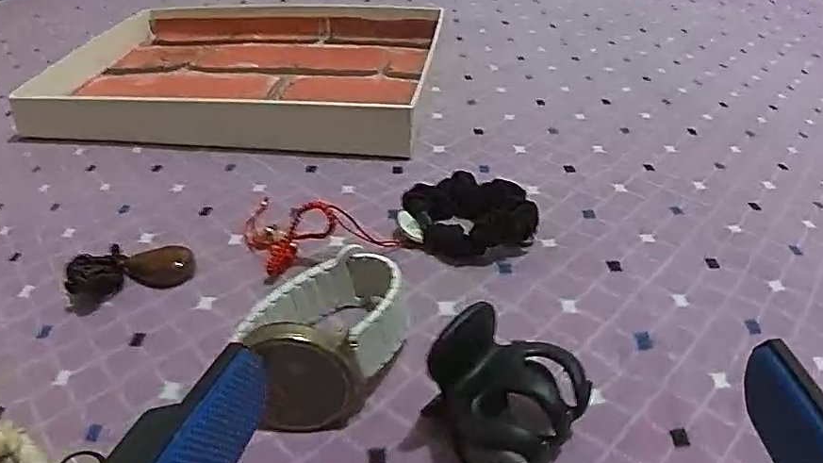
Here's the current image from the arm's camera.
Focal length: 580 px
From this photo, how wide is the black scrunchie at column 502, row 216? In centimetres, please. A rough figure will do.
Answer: Something like 5 cm.
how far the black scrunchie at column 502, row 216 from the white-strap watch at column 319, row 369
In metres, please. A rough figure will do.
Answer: The distance is about 0.12 m.
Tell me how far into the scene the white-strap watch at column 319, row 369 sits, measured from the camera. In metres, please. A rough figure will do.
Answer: Somewhere near 0.18 m.
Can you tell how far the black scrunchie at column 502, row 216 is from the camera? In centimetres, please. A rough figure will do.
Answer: The black scrunchie at column 502, row 216 sits about 27 cm away.
